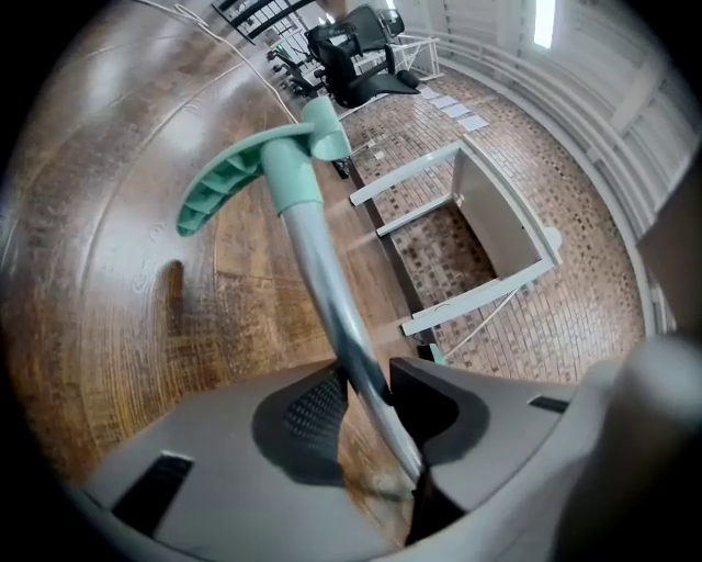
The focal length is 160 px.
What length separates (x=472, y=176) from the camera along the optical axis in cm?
71.7

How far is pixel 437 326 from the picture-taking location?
1.100 metres

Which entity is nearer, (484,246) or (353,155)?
(484,246)

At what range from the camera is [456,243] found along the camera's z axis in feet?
3.688

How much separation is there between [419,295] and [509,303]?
674 mm

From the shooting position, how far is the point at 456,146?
66.2 centimetres

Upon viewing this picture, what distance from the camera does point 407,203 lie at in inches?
51.36

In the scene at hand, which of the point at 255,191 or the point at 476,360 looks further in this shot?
the point at 476,360

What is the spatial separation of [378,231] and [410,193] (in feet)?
1.485

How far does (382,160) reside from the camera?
1438 mm

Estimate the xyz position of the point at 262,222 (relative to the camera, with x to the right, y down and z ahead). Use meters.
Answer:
(-0.133, -0.074, 0.201)

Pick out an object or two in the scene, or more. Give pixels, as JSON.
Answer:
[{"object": "handle", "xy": [318, 285]}]

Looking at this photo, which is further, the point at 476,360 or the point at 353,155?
the point at 353,155

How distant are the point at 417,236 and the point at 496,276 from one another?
0.661m

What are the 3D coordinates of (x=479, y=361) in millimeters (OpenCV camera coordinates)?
(864, 617, 943)

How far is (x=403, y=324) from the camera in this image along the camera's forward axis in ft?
2.133

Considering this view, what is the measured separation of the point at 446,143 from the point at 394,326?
1.739 meters

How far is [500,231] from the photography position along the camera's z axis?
0.713 meters
